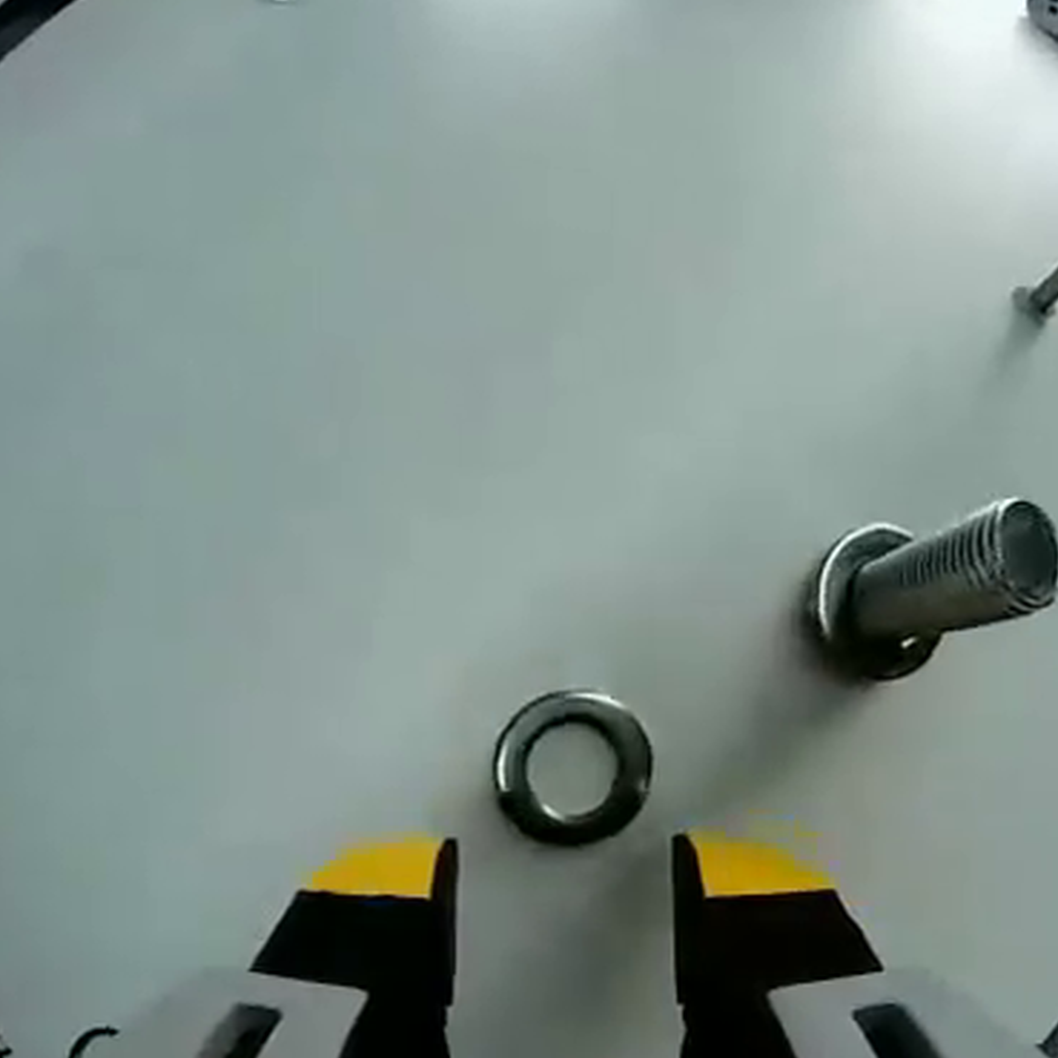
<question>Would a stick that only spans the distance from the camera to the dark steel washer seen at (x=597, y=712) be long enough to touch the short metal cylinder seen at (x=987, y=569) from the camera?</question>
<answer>Yes.</answer>
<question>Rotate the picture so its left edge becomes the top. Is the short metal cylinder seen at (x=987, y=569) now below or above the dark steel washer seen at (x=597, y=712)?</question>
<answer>Below.</answer>
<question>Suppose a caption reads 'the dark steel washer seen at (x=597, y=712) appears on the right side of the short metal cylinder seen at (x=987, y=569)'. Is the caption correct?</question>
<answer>No.</answer>
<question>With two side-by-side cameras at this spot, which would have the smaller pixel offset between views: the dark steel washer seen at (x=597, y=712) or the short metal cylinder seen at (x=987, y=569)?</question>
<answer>The dark steel washer.</answer>
